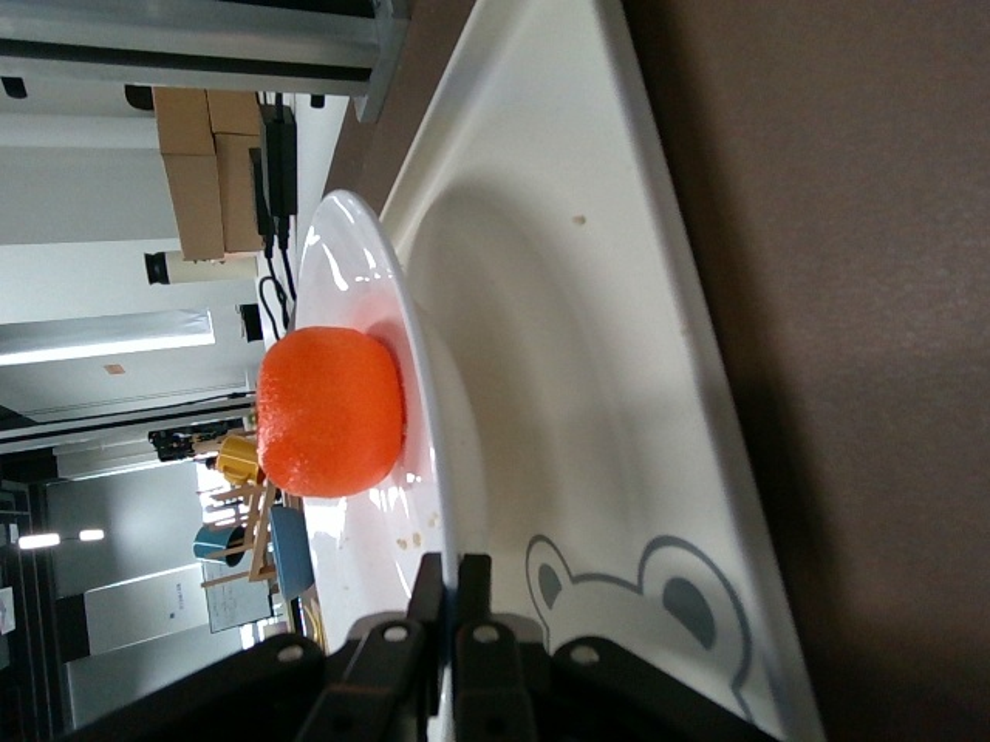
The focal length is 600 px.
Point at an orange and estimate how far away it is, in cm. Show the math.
Pixel: (328, 379)
Opposite edges: (330, 328), (330, 496)
Apparent size = 496 - 328 = 168 px
Actual size ~ 6.2 cm
Depth = focal length * actual size / apparent size = 600 * 6.2 / 168 = 22.1 cm
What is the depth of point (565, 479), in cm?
17.5
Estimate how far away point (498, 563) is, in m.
0.23
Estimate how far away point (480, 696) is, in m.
0.09
